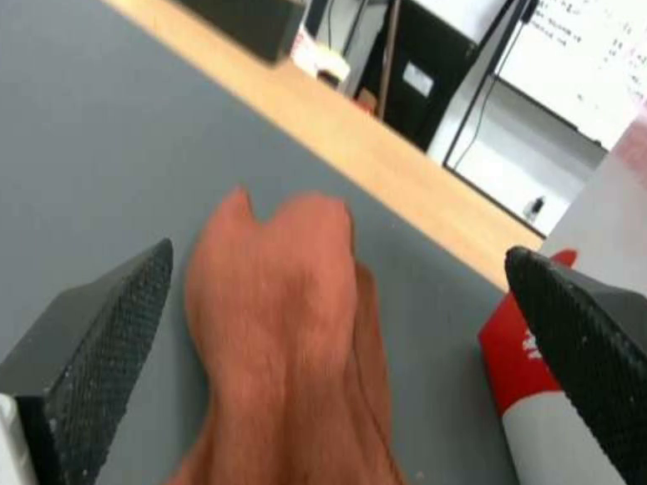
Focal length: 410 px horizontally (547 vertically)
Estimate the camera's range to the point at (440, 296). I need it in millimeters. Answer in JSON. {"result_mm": 368}
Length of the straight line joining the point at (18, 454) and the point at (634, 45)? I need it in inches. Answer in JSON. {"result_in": 107.0}
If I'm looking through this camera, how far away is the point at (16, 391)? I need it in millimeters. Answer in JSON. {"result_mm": 65}
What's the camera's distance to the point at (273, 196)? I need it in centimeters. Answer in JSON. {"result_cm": 34.3}
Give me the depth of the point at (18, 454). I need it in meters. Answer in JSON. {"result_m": 0.060}
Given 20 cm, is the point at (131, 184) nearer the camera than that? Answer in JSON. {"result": false}
